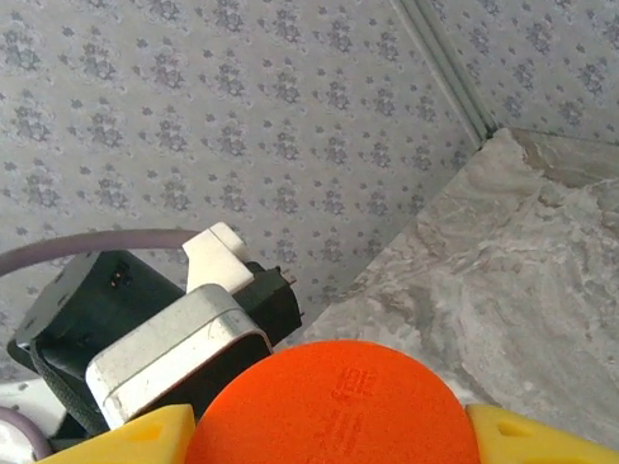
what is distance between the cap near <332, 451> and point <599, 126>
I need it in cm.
About 75.1 cm.

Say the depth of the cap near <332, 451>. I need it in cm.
About 7.9 cm.

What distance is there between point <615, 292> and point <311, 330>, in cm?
About 44.4 cm.

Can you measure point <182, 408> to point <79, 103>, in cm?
About 66.0 cm.

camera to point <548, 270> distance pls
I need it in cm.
About 59.6 cm.

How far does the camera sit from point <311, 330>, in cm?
About 80.4 cm.

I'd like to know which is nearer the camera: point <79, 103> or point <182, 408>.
Point <182, 408>.

